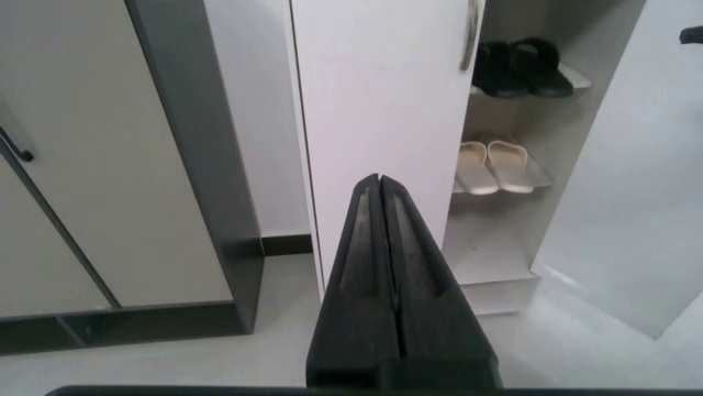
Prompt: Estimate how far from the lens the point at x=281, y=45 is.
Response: Estimated at 83.8 cm.

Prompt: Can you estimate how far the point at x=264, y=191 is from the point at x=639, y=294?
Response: That's roughly 96.7 cm.

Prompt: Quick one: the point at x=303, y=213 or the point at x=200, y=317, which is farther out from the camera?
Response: The point at x=303, y=213 is farther.

